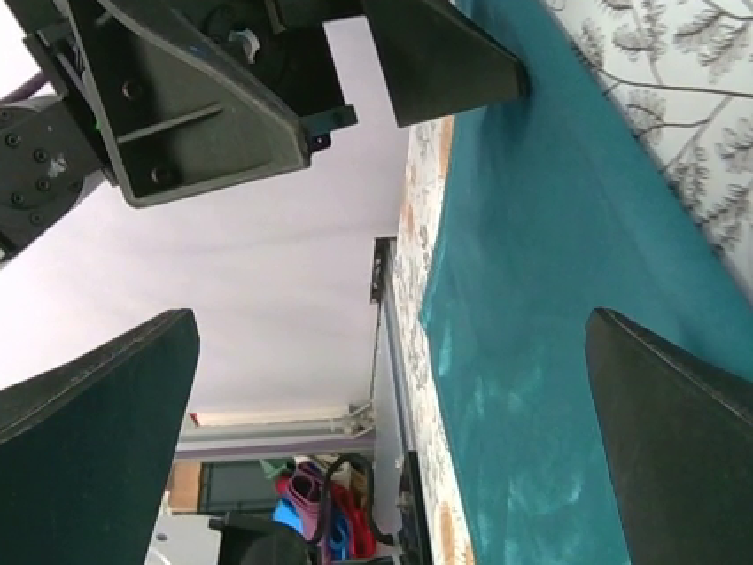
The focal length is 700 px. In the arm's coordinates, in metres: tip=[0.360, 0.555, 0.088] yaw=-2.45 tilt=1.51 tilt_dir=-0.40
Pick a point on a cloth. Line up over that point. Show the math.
Cloth: at (562, 227)
Spot straight below the gripper: (659, 328)
Error right in the picture ≈ -0.050 m
Error up in the picture ≈ 0.035 m
Picture right, in the arm's axes = (cos(yaw), sin(yaw)) = (cos(-2.45), sin(-2.45)) = (-0.770, -0.638)
Picture up, in the arm's axes = (-sin(yaw), cos(yaw)) = (0.638, -0.770)
Move = error right × picture right + error up × picture up = -0.050 × (-0.770, -0.638) + 0.035 × (0.638, -0.770) = (0.061, 0.005) m
Target = tip + move = (0.360, 0.555) + (0.061, 0.005) = (0.421, 0.560) m
Distance to move = √(0.061² + 0.005²) = 0.061 m
Lined up to begin with (within 0.02 m)? 0.061 ≥ 0.02, so no
